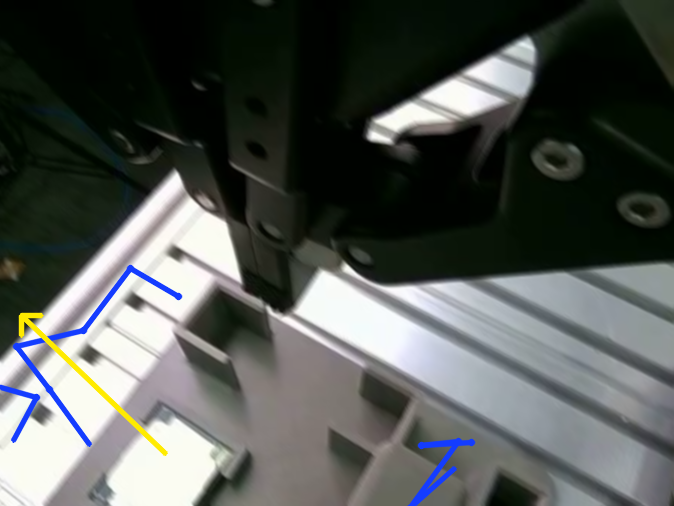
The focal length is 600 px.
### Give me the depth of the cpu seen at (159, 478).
Roughly 29 centimetres

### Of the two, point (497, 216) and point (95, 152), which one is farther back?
Point (95, 152)

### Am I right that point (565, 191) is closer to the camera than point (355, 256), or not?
Yes

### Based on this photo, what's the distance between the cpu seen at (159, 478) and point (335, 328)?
Roughly 12 centimetres

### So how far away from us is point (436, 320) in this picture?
Roughly 36 centimetres

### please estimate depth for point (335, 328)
Roughly 35 centimetres

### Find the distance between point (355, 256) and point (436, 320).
Roughly 24 centimetres

